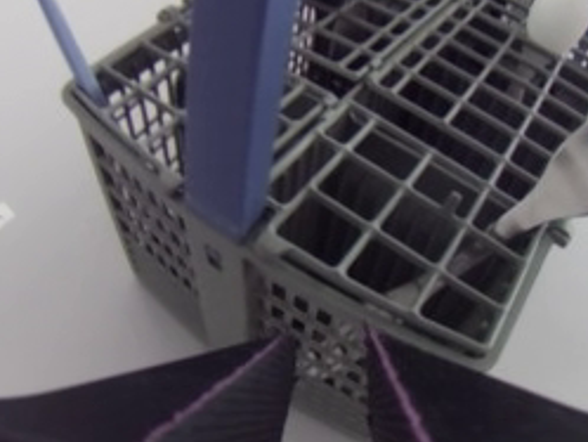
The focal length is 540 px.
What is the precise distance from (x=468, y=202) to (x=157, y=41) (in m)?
0.116

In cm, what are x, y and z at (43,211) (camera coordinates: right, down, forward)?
(-13.8, -0.4, 27.2)

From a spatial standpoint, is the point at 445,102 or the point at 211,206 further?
the point at 445,102

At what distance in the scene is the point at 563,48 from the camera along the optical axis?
0.183m

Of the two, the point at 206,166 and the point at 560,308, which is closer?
the point at 206,166

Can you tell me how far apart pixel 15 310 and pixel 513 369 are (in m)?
0.245

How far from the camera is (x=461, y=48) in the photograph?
0.589ft

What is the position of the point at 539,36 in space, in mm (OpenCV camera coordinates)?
(96, -73, 187)

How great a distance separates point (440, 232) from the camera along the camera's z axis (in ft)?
0.439

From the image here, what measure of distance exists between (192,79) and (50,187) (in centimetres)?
21.3

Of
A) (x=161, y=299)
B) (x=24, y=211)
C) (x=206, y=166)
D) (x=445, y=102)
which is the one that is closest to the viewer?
(x=206, y=166)

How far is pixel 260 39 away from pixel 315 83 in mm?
85

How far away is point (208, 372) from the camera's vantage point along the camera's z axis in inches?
2.99

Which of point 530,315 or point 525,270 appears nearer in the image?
point 525,270

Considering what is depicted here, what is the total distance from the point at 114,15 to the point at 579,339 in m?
0.387

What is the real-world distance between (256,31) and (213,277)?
8.6cm

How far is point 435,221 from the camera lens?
13.3 cm

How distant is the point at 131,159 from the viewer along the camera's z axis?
0.487ft

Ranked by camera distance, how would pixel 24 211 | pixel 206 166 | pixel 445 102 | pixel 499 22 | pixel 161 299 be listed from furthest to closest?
pixel 24 211, pixel 161 299, pixel 499 22, pixel 445 102, pixel 206 166

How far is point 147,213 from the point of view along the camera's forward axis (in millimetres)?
179

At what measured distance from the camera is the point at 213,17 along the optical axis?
90mm

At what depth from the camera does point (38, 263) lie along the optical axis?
25.4 cm

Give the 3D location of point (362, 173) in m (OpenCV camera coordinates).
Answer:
(0.018, -0.012, 0.139)
